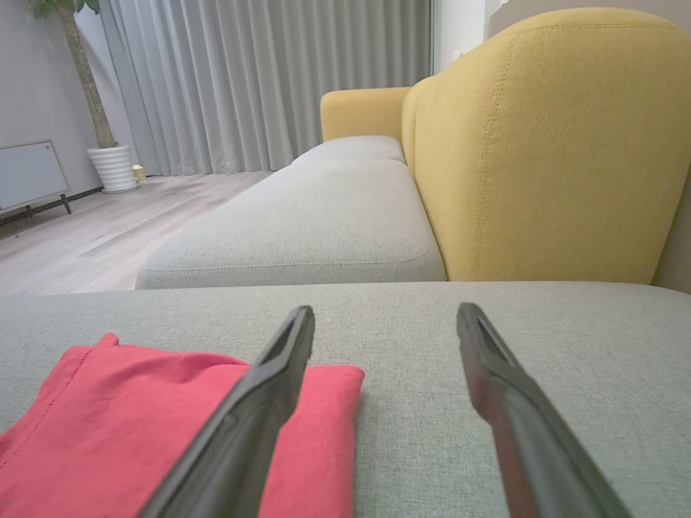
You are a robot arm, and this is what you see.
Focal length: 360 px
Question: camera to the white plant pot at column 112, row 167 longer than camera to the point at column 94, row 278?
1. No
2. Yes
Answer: 2

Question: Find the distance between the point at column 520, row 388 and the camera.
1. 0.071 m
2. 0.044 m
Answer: 1

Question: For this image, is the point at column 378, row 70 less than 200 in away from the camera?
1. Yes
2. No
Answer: 1

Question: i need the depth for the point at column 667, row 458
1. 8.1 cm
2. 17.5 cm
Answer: 2

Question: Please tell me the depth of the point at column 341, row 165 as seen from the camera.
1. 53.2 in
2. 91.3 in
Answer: 1

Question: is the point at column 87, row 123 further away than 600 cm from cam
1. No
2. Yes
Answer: 1

